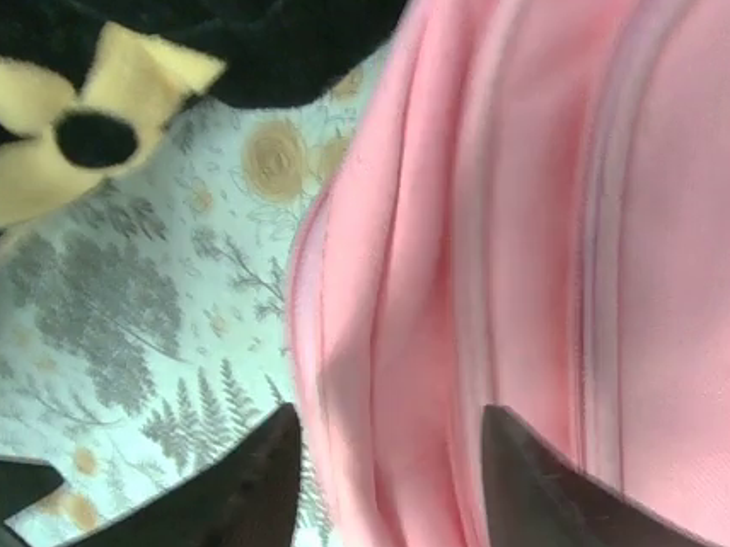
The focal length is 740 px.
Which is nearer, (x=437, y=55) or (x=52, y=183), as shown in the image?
(x=437, y=55)

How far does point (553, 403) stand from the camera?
0.21 metres

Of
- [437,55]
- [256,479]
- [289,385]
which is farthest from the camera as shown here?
[289,385]

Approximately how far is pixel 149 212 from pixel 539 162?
0.27 meters

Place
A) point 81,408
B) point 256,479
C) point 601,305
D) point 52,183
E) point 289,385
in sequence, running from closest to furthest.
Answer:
1. point 256,479
2. point 601,305
3. point 52,183
4. point 289,385
5. point 81,408

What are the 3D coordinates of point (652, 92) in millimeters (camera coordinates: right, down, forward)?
(75, -47, 193)

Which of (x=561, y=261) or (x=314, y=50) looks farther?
(x=314, y=50)

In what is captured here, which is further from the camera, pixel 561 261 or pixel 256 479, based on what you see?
pixel 561 261

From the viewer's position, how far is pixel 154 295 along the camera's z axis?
418mm

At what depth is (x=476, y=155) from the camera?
0.19 m

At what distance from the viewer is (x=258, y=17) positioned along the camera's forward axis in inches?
9.40

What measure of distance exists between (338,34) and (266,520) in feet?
0.60

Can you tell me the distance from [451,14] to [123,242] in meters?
0.30

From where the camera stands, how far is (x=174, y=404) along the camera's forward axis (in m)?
0.42

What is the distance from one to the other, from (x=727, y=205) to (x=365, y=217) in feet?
0.32

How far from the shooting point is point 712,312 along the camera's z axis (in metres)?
0.19

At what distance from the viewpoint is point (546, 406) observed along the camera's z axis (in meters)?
0.21

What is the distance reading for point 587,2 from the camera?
0.615 ft

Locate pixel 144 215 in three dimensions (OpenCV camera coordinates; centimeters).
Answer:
(-12.1, -3.1, 41.4)

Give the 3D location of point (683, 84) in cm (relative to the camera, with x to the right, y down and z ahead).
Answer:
(8.3, -4.9, 19.2)

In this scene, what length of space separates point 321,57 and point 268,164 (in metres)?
0.12

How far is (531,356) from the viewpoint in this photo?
8.13 inches

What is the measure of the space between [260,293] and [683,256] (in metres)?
0.23
